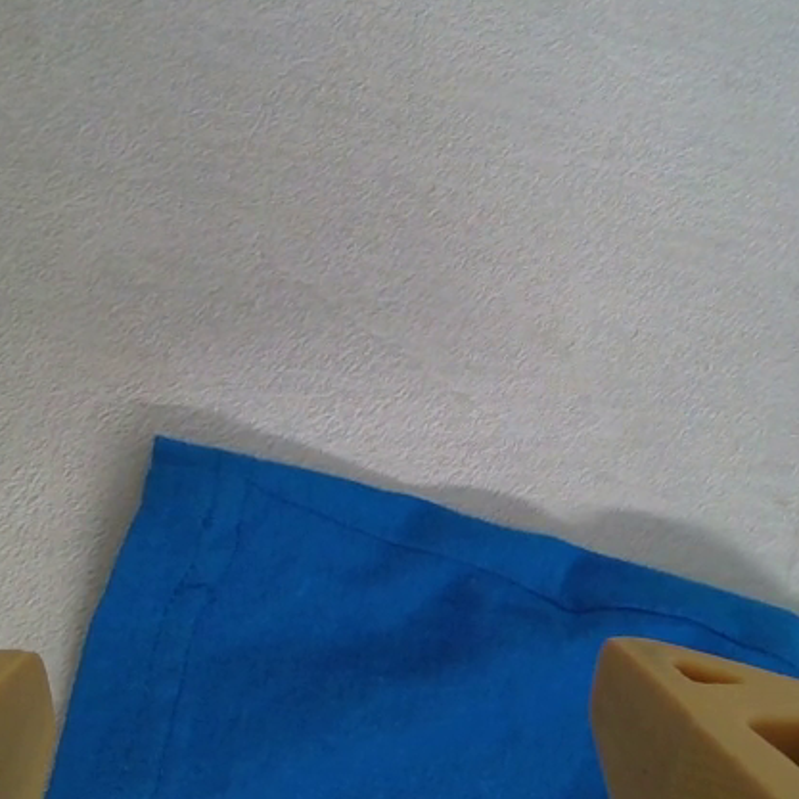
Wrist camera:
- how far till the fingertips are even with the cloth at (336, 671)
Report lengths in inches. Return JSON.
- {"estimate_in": 1.3}
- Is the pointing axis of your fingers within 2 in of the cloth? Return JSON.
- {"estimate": true}
